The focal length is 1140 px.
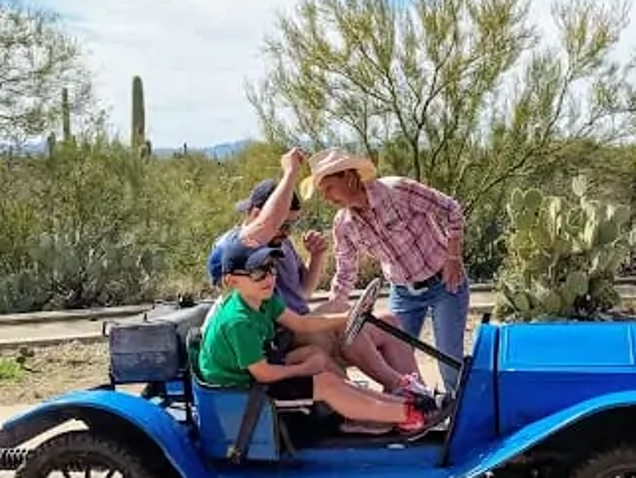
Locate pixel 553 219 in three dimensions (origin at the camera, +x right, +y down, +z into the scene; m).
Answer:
(2.09, -0.18, 9.99)

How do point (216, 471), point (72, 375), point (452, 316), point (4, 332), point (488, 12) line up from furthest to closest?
point (488, 12) > point (4, 332) > point (72, 375) > point (452, 316) > point (216, 471)

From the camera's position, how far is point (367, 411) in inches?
179

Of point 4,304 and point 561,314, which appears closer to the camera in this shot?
point 561,314

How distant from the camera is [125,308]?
1292 centimetres

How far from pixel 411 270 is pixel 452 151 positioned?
1018 cm

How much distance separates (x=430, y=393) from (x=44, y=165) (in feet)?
38.9

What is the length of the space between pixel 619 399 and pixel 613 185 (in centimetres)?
1281

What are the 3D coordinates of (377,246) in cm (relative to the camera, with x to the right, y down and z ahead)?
(30, 4, 565)

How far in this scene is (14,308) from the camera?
13557 mm

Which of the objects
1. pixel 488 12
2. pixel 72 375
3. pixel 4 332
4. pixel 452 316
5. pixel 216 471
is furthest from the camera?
pixel 488 12

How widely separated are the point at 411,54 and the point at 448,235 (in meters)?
10.1

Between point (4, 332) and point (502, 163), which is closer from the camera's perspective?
point (4, 332)

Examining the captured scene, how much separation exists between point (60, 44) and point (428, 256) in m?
11.5

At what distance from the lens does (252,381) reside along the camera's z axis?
4.57m

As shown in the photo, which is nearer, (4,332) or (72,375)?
(72,375)

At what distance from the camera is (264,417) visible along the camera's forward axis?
456 centimetres

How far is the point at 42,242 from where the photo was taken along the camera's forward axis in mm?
13901

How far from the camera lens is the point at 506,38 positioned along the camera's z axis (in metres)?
15.4

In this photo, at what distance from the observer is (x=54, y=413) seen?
4.70 m

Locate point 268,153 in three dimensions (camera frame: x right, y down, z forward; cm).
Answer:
(-69, -121, 1617)

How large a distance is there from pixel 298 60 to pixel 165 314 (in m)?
10.7

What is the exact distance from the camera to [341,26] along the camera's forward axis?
50.4 ft
